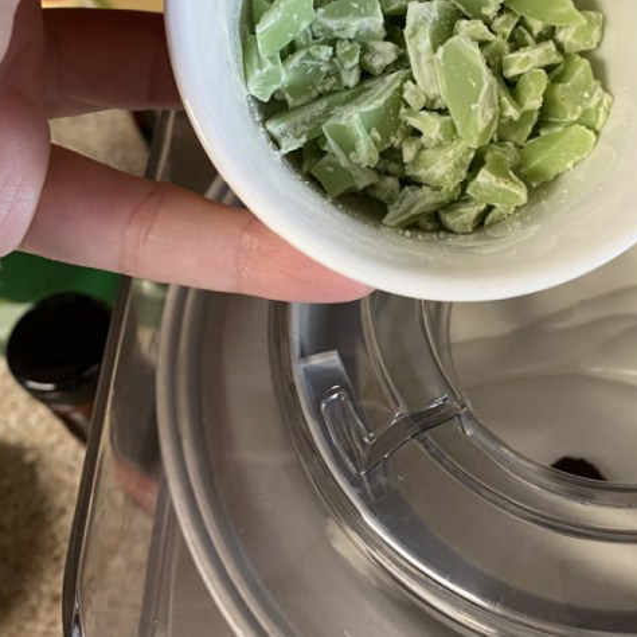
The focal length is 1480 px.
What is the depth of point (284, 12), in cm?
33.2
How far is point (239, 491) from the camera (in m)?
0.364
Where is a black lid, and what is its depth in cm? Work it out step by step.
Pixel: (59, 348)
Endpoints: (39, 399), (82, 293)
Apparent size = √((82 - 39)² + (399 - 293)²) = 114 px
Physical size ≈ 3.4 cm
Distance = focal length × physical size / apparent size = 1480 × 3.4 / 114 = 44.1 cm
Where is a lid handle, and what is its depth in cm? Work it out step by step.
Pixel: (352, 421)
Endpoints: (305, 385), (413, 438)
Apparent size = √((413 - 305)² + (438 - 385)²) = 120 px
Physical size ≈ 3.0 cm
Distance = focal length × physical size / apparent size = 1480 × 3.0 / 120 = 37.0 cm
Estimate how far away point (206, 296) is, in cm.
39.3
